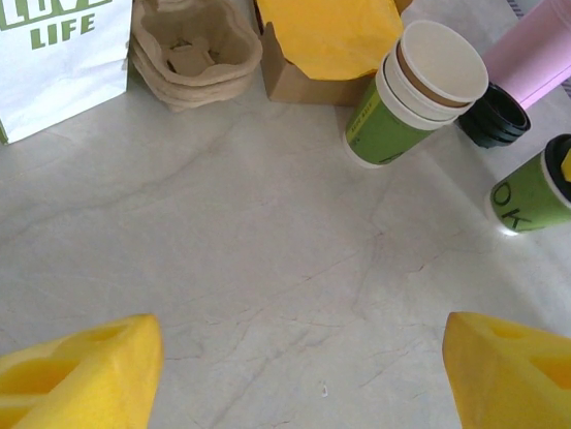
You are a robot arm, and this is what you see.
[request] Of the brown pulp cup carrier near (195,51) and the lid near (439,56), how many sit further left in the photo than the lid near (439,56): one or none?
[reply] One
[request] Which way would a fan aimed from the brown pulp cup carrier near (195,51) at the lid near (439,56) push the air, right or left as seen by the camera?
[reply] Right
